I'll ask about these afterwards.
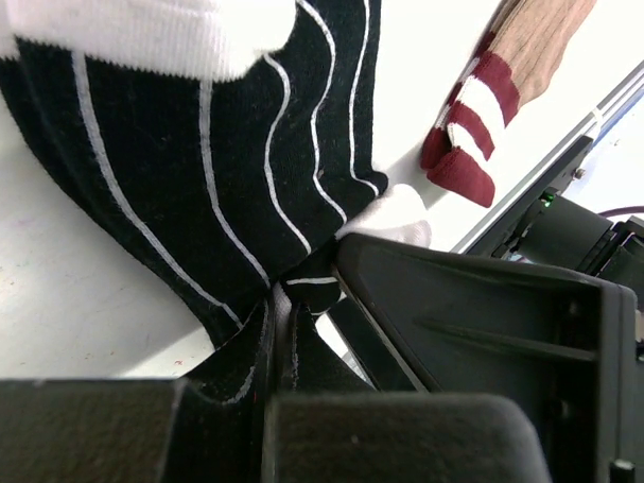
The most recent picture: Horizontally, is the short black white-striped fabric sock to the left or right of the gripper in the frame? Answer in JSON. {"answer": "left"}
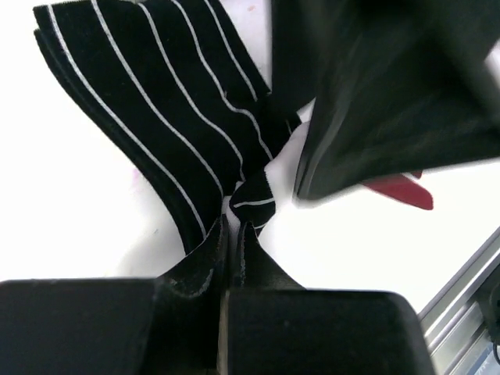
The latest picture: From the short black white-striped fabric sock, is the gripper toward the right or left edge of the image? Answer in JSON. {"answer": "right"}
